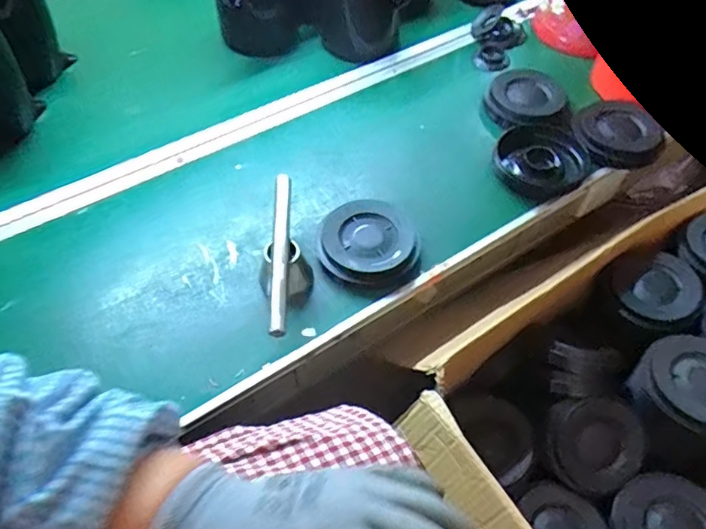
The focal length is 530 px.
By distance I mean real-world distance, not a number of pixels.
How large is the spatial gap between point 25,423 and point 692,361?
0.679 meters

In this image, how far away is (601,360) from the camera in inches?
25.39

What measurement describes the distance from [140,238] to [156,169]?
0.118 metres

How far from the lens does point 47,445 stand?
260 mm

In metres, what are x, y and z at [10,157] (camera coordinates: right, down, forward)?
(-0.476, -0.149, 0.731)

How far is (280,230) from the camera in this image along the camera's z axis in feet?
1.870

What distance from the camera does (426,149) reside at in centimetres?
75.6

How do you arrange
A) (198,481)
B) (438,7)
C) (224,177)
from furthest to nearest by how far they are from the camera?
(438,7)
(224,177)
(198,481)

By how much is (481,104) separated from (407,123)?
123mm

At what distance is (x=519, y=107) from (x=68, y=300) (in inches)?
25.98

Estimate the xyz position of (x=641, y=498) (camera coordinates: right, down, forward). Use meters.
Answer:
(0.334, 0.271, 0.608)

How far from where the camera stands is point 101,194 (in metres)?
0.686

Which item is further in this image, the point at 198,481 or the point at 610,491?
the point at 610,491

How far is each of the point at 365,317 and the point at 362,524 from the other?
34.4 centimetres

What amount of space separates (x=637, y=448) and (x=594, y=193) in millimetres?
381

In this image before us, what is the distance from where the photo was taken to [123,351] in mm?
560

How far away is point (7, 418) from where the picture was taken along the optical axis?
0.893 ft

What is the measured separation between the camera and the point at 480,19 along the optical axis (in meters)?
0.915

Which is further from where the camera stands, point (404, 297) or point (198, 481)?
point (404, 297)

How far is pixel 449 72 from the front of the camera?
2.759 feet

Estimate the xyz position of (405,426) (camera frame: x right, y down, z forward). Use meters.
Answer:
(0.058, 0.178, 0.579)

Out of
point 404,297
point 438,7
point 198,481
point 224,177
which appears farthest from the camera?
point 438,7

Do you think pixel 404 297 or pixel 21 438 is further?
pixel 404 297
